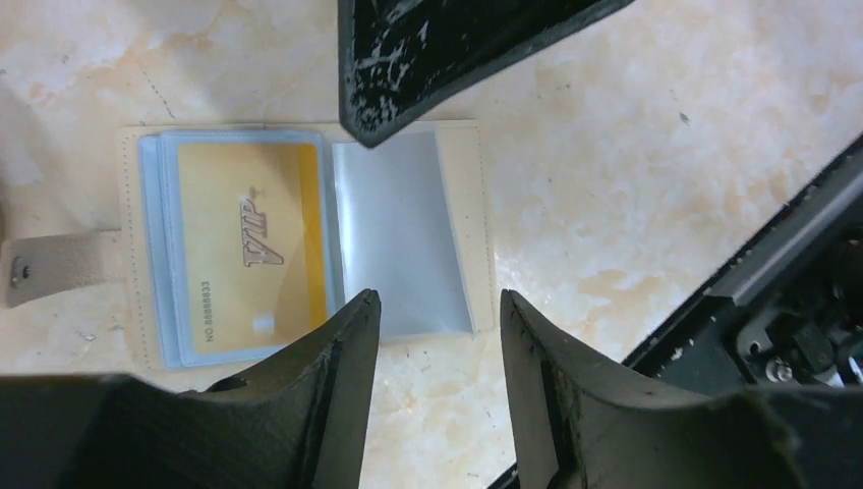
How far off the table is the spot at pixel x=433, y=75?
10.2 centimetres
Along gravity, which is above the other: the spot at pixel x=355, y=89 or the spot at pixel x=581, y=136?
the spot at pixel x=355, y=89
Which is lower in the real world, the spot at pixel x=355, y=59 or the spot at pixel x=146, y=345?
the spot at pixel x=146, y=345
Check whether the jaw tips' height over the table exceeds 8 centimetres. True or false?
false
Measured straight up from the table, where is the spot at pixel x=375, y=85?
9.7 centimetres
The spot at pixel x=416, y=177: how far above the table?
1.5 centimetres
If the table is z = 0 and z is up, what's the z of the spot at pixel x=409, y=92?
9.8 centimetres
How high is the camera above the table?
20.8 centimetres
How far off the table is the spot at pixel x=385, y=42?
10.5 centimetres
